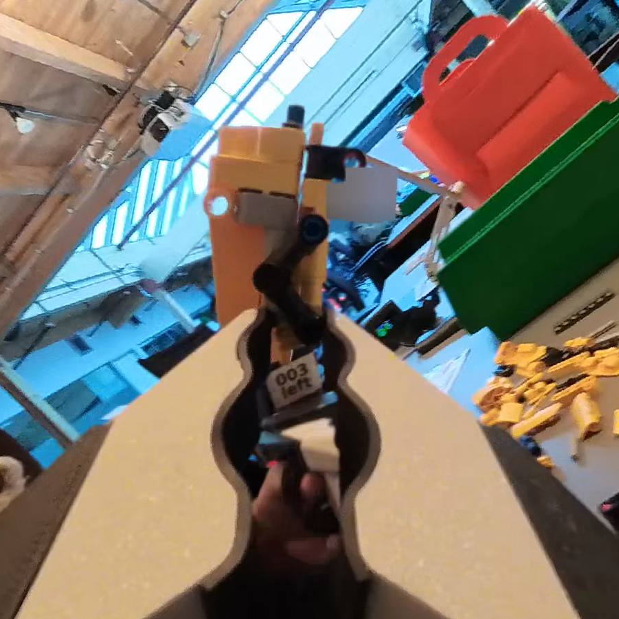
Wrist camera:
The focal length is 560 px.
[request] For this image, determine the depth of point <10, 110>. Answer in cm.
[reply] 436.1 centimeters
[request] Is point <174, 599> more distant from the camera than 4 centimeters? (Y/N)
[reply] Y
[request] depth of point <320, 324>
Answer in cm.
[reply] 14.3 centimeters
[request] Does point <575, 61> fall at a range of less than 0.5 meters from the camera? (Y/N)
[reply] N
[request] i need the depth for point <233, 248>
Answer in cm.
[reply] 14.7 centimeters
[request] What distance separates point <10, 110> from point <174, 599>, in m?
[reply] 5.075 meters
